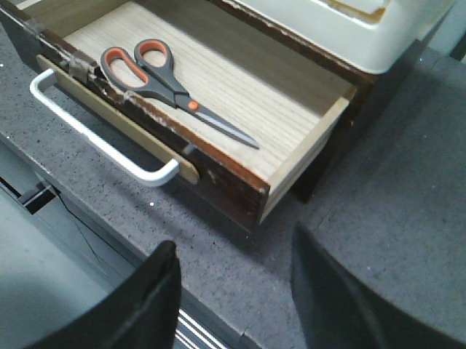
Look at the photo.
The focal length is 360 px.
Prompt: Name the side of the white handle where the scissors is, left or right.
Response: right

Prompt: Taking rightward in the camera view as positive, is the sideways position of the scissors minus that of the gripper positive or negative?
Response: negative

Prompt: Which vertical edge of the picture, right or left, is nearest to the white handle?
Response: left

